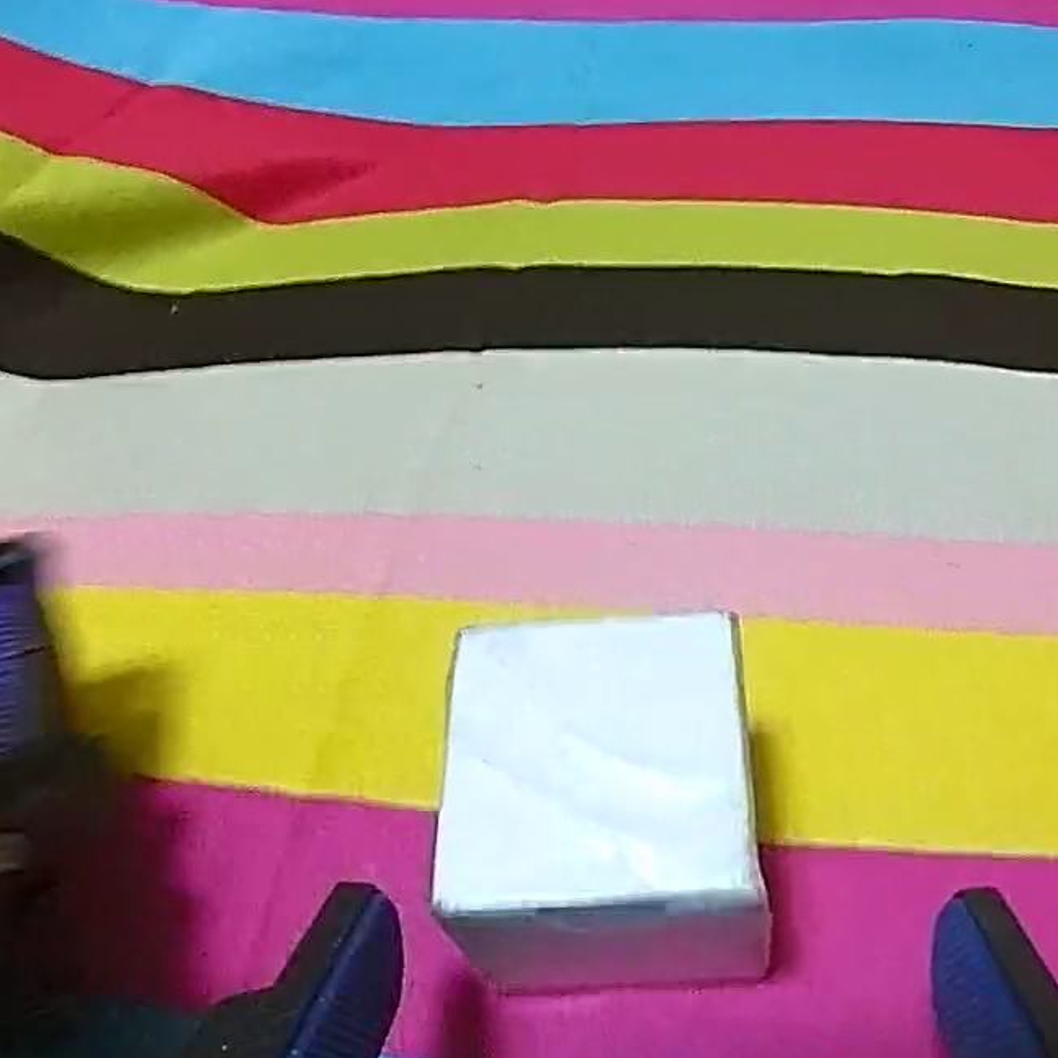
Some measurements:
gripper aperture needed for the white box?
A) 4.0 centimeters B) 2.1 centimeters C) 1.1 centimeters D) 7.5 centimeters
A
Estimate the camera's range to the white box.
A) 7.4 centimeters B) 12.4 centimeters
B
